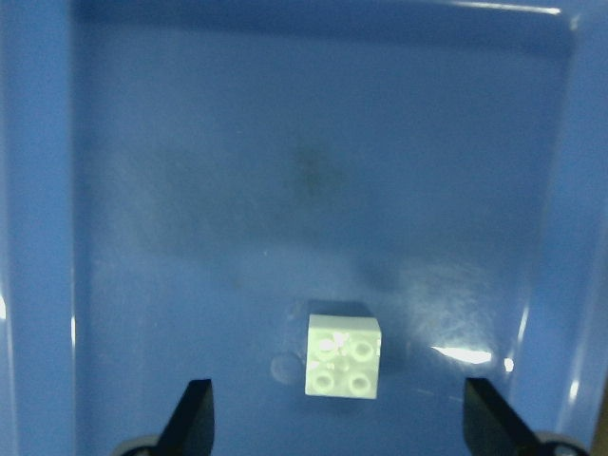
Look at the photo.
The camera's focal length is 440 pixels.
Tell me the distance between pixel column 287, row 57 and pixel column 306, row 439. [inches]
Answer: roughly 8.6 inches
How far away does pixel column 48, row 357 sit from the point where this was shot, in inches?
Answer: roughly 9.1 inches
Tell me: pixel column 310, row 364 or pixel column 470, row 405, which is nearer the camera?
Answer: pixel column 470, row 405
What is the true 3D distance from pixel column 470, row 405 to pixel column 432, row 290, in inches?
Answer: roughly 4.2 inches
how far apart pixel column 271, row 96 and pixel column 48, row 357
[inches]
Answer: roughly 7.1 inches
Can you tell how far pixel column 432, row 290 is from the camera, in inches?
Answer: roughly 9.6 inches
